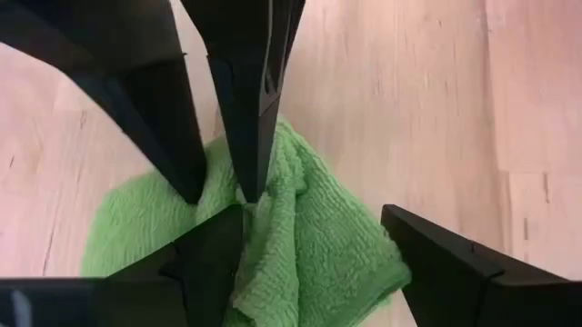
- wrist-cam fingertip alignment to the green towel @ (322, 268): 0.0 in to the right, 0.4 in down.
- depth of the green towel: 3.9 in.
